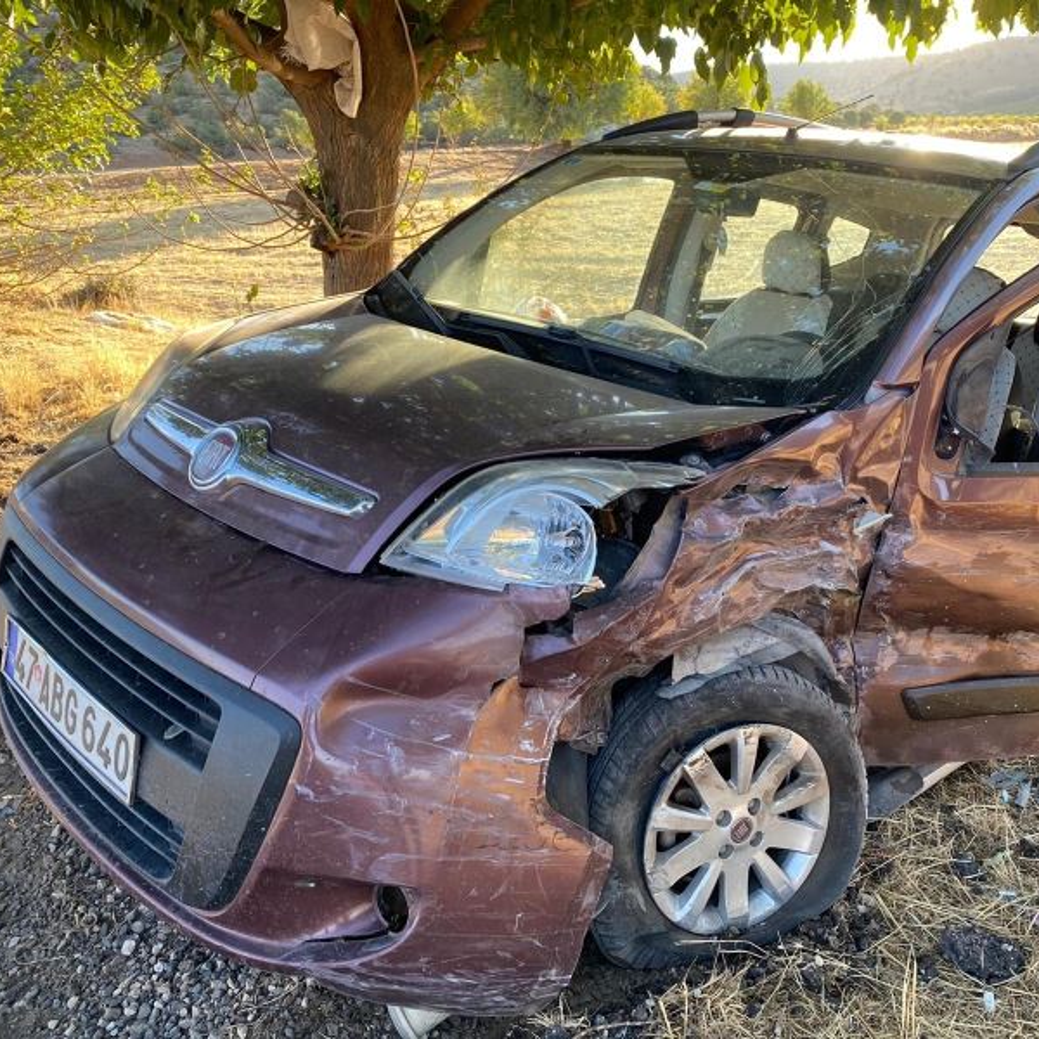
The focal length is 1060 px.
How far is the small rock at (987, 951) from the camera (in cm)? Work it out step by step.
Endpoints: (939, 936), (1022, 972)
True span ≈ 22.1 cm
Apparent span = √((1022 − 939)² + (972 − 936)²) = 90 px
Depth = focal length × true span / apparent span = 1060 × 22.1 / 90 = 260.3 cm
